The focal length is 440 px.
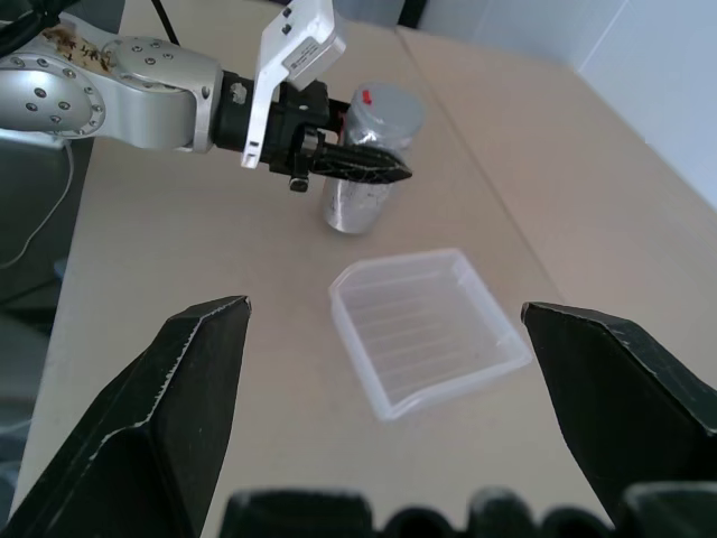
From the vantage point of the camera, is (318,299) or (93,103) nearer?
(93,103)

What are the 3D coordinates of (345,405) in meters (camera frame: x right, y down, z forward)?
(-0.005, 0.089, 0.286)

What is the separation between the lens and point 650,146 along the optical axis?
75.7 cm

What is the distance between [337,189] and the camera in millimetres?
344

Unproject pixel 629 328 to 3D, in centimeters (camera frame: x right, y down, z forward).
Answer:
(4.7, 1.0, 7.5)

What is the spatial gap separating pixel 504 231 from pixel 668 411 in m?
0.425

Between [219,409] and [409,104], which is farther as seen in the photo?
[409,104]

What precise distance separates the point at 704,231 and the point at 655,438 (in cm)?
69.6

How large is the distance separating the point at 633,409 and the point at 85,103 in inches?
11.35

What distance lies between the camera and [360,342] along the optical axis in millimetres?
306

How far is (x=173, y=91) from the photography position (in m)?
0.253

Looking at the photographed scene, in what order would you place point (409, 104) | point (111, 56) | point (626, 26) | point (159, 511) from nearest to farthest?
1. point (159, 511)
2. point (111, 56)
3. point (409, 104)
4. point (626, 26)

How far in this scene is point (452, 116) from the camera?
1.975ft

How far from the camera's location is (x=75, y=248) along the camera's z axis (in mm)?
301

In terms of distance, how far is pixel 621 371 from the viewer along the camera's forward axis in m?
0.071

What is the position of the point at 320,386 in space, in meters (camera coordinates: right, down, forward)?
(-0.021, 0.077, 0.290)

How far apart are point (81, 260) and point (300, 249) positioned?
0.157 metres

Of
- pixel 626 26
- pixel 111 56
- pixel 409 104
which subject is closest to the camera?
pixel 111 56

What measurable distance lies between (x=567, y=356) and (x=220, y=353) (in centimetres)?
6.7

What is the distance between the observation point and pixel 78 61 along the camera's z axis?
0.770 feet

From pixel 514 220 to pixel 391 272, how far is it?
0.730 feet

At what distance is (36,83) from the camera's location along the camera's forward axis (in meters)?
0.231
